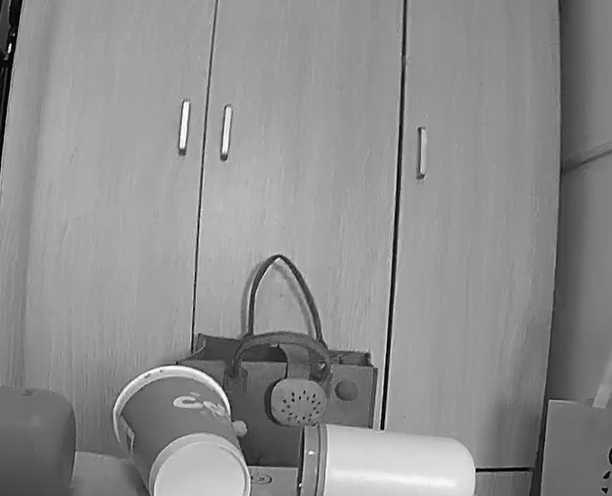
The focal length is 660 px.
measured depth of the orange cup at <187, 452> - 36 cm.
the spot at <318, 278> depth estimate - 117 cm.
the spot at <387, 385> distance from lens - 119 cm.
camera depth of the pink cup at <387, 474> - 39 cm.
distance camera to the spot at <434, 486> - 39 cm.
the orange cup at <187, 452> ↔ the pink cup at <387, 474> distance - 13 cm.
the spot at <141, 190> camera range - 112 cm.
